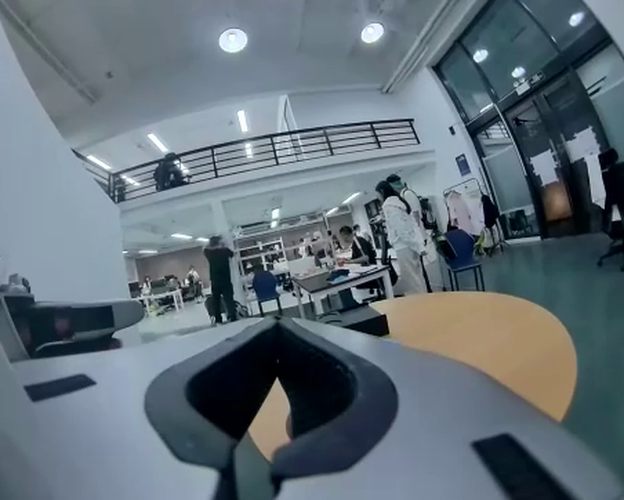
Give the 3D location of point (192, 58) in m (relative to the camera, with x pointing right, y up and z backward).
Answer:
(-2.412, 3.939, -2.779)

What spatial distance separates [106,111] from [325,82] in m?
5.362

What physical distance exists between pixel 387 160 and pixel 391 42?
308.6 centimetres

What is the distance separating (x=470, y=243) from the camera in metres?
2.282

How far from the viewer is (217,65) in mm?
3107

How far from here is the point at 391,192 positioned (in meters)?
1.936

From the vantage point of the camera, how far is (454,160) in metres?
3.972

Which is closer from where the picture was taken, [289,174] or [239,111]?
[289,174]

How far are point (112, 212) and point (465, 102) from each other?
21.239ft

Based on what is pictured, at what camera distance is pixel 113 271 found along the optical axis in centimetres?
165.4

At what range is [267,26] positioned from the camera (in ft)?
8.790

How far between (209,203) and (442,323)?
380.8cm

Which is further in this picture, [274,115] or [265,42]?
[274,115]

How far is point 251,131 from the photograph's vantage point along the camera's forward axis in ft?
19.035

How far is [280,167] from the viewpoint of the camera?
11.900 ft

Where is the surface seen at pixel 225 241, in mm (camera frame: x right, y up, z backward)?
(-1537, 134, -3530)

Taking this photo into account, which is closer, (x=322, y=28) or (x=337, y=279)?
(x=337, y=279)

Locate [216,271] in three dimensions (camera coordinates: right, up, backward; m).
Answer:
(-1.535, -0.380, -3.170)

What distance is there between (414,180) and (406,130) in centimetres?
135.7

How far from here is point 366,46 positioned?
11.830 feet

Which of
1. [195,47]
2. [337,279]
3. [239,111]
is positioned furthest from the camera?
[239,111]

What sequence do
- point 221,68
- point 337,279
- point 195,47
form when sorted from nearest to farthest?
1. point 337,279
2. point 195,47
3. point 221,68

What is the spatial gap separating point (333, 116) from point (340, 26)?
82.17 inches
